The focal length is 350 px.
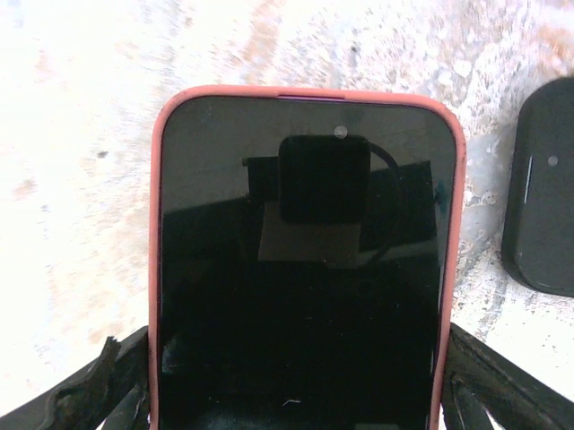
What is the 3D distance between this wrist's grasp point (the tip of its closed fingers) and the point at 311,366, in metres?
0.010

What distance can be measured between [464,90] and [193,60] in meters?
0.106

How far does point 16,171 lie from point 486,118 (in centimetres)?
18.9

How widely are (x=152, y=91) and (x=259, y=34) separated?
49 millimetres

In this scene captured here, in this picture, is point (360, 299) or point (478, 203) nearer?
point (360, 299)

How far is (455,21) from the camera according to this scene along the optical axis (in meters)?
0.132

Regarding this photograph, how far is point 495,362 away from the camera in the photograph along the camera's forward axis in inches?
2.73

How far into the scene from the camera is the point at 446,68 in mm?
132

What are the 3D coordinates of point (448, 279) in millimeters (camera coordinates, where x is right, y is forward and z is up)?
(37, 83, -15)

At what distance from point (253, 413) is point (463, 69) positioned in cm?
13.6

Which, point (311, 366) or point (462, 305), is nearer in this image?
point (311, 366)

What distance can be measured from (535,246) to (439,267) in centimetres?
5.9

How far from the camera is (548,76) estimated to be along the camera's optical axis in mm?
129

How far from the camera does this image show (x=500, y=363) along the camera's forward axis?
0.227 feet

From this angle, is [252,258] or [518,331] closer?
[252,258]

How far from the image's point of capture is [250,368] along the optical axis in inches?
3.37

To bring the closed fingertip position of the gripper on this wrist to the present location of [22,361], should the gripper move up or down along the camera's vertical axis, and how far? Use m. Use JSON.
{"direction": "down", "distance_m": 0.025}

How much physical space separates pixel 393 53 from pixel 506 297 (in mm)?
101

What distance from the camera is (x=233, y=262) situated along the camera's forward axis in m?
0.084

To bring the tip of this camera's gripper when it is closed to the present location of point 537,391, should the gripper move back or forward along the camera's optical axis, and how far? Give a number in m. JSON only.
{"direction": "back", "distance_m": 0.035}

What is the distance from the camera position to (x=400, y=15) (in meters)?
0.134

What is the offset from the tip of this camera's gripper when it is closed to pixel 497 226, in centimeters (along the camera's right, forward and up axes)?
(7.4, 3.3, 3.1)

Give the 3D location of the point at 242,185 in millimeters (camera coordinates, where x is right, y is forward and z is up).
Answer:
(-11, 82, 7)

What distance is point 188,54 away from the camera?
140mm

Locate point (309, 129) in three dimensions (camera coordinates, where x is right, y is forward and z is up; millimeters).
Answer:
(4, 81, 20)
